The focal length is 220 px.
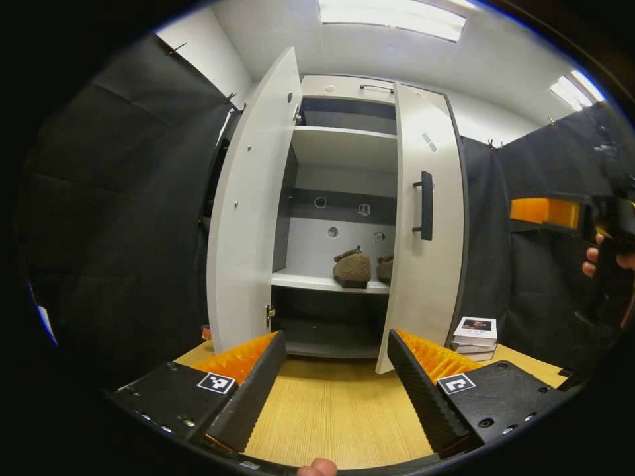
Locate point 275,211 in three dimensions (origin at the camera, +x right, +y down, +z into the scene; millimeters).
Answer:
(-97, -67, 475)

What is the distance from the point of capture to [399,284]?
0.330 metres

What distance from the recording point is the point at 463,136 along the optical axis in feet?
2.973

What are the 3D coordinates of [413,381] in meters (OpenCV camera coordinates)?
(0.047, 0.086, 0.078)

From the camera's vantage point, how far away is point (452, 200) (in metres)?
0.408

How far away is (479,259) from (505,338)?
2.189ft

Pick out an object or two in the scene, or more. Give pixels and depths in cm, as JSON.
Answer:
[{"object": "cabinet", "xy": [346, 142], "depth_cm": 54.4}]

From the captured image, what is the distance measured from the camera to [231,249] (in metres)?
0.266

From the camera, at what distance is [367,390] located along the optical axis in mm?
387

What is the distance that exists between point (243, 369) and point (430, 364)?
10.0 centimetres

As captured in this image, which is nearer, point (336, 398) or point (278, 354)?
point (278, 354)

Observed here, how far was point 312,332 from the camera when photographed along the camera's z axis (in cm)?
55.9

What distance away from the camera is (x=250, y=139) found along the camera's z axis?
0.271m

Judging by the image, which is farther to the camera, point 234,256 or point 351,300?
point 351,300

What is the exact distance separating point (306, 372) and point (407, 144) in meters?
0.687

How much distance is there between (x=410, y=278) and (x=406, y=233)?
0.092 metres

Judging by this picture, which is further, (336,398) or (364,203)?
(364,203)

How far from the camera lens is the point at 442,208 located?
39.3 cm
